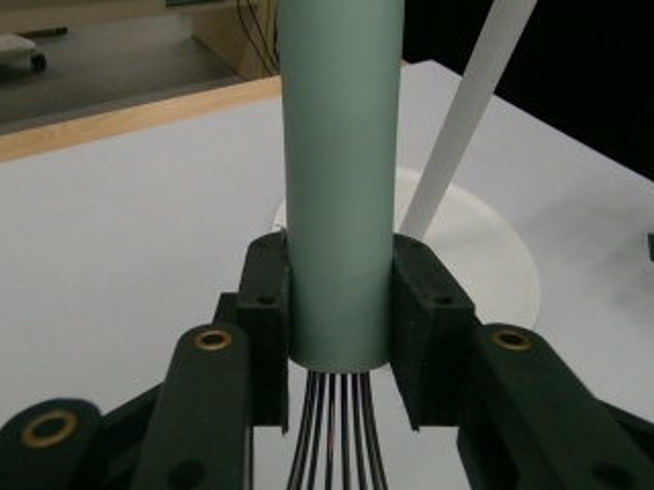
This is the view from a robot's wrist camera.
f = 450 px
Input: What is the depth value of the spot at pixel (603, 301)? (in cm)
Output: 35.7
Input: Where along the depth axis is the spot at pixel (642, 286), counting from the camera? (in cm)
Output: 37.6
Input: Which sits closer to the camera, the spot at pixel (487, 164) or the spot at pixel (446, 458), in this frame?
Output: spot at pixel (446, 458)
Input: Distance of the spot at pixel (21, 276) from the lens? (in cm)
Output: 27.6
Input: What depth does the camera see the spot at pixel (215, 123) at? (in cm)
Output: 44.0
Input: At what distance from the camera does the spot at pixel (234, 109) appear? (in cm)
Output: 46.3
